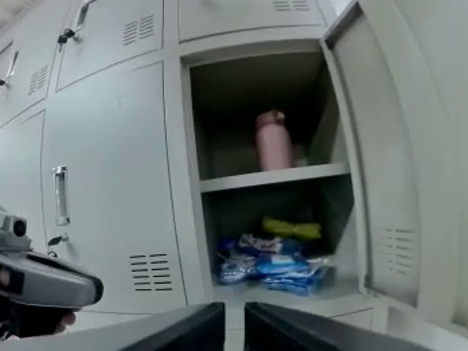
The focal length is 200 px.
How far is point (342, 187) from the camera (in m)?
0.426
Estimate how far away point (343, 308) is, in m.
0.278
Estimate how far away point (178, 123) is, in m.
0.296
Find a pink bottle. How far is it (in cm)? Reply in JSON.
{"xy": [269, 140], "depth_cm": 40.1}
